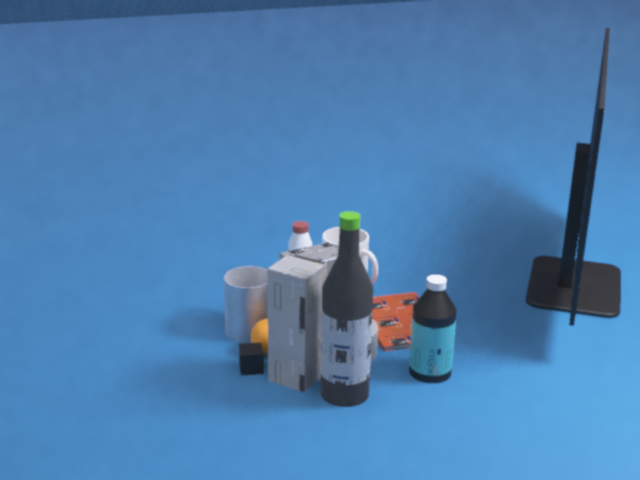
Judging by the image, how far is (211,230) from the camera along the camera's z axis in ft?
6.758

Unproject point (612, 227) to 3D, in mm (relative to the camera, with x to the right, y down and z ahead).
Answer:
(642, -27, 2104)

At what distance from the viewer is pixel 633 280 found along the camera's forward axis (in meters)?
1.868

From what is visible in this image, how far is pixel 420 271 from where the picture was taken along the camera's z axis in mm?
1891

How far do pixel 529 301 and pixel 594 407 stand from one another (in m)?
0.330

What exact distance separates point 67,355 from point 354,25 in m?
2.727

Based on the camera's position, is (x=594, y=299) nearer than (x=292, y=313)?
No

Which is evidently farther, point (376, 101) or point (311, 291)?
point (376, 101)

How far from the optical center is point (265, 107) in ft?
9.538

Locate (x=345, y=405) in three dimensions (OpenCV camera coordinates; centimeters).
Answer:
(3.9, 25.2, 145.8)

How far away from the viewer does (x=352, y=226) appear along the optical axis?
53.60 inches

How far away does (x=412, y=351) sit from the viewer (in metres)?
1.524

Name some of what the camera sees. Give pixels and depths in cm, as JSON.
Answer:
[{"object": "bottle", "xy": [432, 333], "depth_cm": 148.5}, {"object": "cube", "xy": [251, 359], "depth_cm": 152.7}]

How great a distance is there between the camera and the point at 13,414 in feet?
4.693

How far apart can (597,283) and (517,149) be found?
0.816 meters

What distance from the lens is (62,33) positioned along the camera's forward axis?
149.77 inches

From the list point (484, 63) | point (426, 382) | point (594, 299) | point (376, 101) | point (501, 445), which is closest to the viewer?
point (501, 445)

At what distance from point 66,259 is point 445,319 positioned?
833 millimetres
